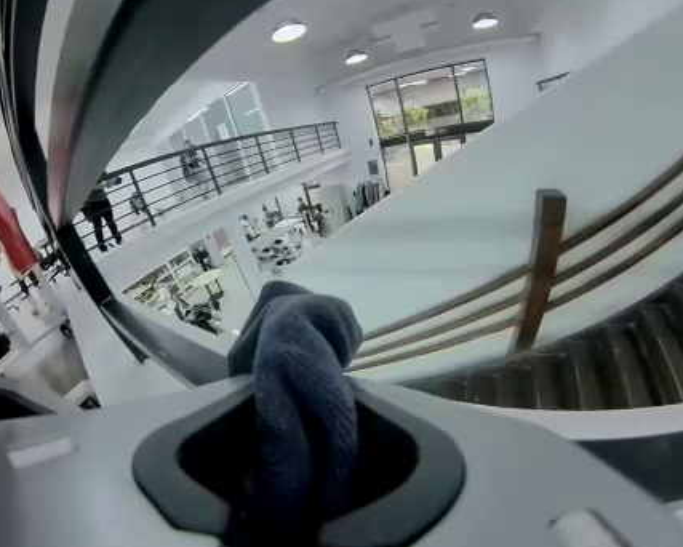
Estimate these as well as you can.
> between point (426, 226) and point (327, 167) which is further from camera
Point (327, 167).
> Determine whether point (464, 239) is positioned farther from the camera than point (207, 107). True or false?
False.
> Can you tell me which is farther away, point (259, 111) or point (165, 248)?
Point (259, 111).
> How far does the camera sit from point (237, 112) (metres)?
4.30m.
